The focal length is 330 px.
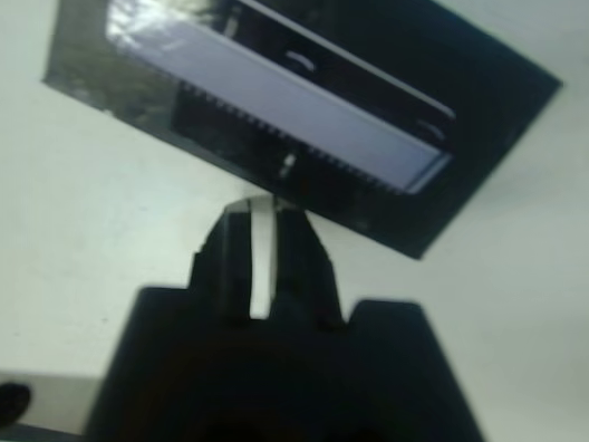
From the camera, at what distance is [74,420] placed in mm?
171

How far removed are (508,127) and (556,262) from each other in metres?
0.080

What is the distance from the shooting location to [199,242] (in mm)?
127

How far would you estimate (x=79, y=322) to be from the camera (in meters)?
0.142

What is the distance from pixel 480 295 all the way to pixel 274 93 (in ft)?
0.385

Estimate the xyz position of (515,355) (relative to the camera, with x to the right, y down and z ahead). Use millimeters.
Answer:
(99, 61, 155)

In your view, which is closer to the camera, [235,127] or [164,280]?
[235,127]

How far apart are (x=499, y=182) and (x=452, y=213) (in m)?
0.040

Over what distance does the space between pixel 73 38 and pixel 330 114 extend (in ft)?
0.210

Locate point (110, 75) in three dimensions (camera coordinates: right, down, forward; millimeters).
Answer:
(-45, -36, 77)

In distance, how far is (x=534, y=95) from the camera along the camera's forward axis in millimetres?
83

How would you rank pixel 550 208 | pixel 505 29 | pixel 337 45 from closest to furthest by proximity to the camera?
pixel 337 45, pixel 505 29, pixel 550 208

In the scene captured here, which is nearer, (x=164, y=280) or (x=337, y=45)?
(x=337, y=45)

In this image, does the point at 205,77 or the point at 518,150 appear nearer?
the point at 205,77

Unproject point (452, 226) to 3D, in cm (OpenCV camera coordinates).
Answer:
(5.8, 0.2, 12.8)

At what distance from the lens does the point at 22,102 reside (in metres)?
0.104

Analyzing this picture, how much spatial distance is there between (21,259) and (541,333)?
0.740 ft

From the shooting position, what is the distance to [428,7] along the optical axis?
0.075 meters

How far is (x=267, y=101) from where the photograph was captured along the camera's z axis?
0.265ft

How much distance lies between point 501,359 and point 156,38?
0.183m

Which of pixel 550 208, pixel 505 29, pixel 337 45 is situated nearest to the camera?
pixel 337 45

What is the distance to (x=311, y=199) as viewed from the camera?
0.092 metres

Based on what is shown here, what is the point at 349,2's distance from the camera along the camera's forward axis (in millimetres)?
74
